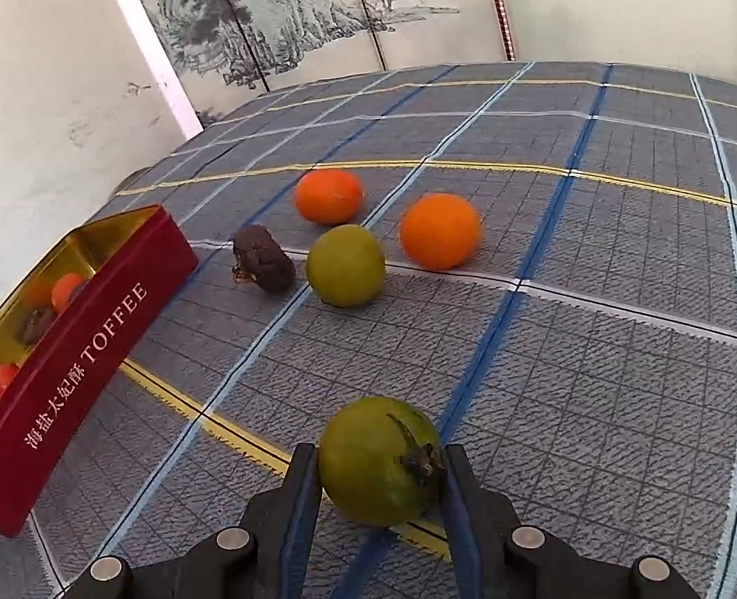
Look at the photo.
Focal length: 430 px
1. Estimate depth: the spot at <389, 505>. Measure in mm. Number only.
99
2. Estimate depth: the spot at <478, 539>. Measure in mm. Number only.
71
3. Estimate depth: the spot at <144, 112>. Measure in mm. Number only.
1592
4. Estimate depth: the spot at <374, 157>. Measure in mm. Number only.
333
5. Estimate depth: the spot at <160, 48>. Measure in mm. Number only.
1477
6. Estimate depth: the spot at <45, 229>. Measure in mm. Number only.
1360
